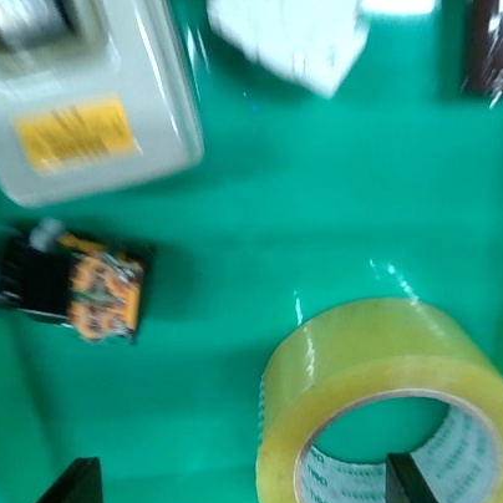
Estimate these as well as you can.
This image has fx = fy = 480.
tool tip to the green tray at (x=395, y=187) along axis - 4 cm
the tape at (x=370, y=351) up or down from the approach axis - Up
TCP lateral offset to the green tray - Right: 6 cm
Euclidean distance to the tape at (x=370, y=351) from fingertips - 6 cm
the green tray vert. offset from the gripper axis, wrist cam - Up: 10 cm
